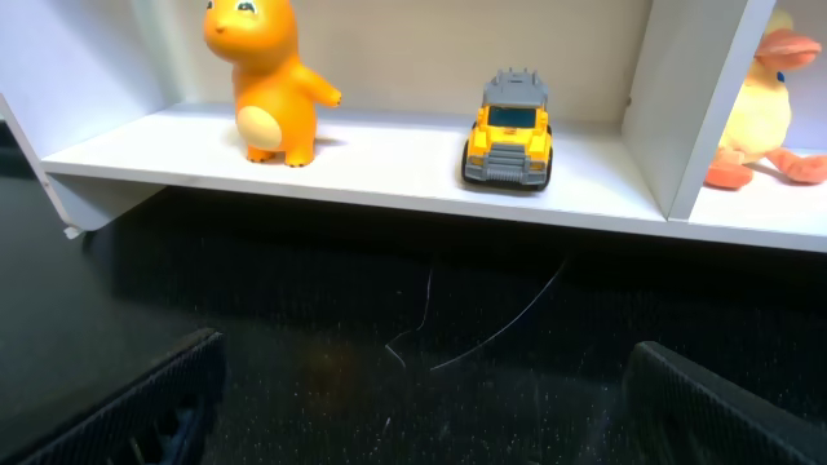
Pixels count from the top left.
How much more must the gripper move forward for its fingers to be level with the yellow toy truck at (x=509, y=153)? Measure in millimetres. 208 millimetres
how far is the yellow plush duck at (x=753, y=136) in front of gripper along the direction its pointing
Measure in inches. 9.6 inches
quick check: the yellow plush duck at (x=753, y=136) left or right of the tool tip Right
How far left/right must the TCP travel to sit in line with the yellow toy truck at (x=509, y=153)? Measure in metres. 0.057 metres right
